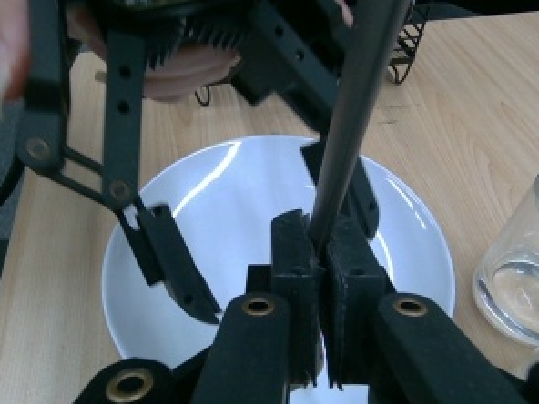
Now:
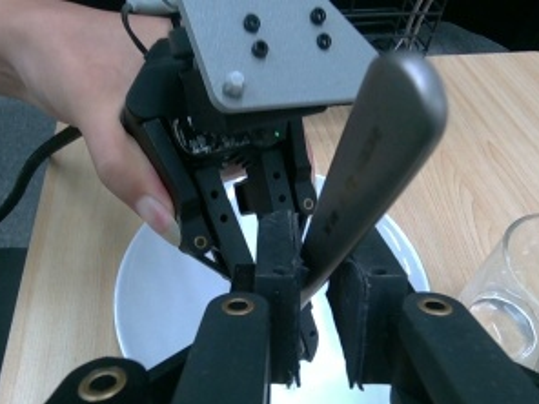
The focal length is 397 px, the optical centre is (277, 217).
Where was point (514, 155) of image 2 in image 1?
[530, 115]
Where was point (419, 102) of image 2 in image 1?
moved
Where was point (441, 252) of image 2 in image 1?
[458, 217]
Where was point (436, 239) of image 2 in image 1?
[452, 204]
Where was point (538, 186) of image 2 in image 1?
out of view
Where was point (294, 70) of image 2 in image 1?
out of view
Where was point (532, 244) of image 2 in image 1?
out of view
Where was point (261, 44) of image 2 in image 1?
out of view
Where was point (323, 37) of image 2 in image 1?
out of view
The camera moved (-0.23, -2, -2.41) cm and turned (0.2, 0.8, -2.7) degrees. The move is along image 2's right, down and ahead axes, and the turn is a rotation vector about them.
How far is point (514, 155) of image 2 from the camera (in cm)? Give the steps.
Same point in image 1: (530, 115)
Lens distortion: small
Without the rotation = (530, 115) rotated by (-0.2, -0.8, 2.7) degrees = (526, 129)
Shift in y = 129 - 155 = -26 px
Pixels from centre = 129 - 217 = -88 px
Depth = (focal length * move down - pixels from centre * move ahead) / shift = (397 * (-2) - (-88) * (-2.41)) / (-26) = (-794 - 212.08) / (-26) = -1006.08 / (-26) = 38.7 cm
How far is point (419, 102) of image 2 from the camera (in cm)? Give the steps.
Same point in image 1: it moved, so can't triangulate
Depth ~ 4.9 cm
